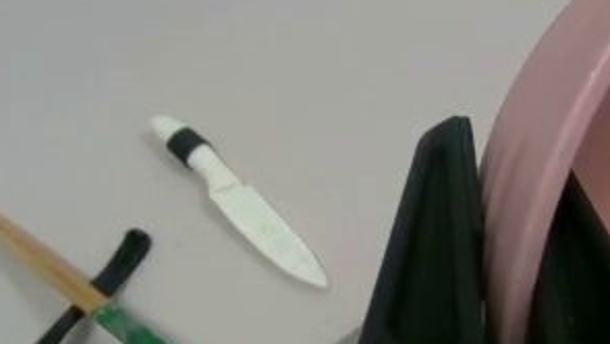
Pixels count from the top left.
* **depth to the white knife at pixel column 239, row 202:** 0.477 meters
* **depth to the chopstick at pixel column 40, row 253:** 0.472 meters
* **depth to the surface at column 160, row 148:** 0.544 meters
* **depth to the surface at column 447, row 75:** 0.546 meters
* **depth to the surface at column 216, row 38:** 0.635 meters
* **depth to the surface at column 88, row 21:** 0.687 meters
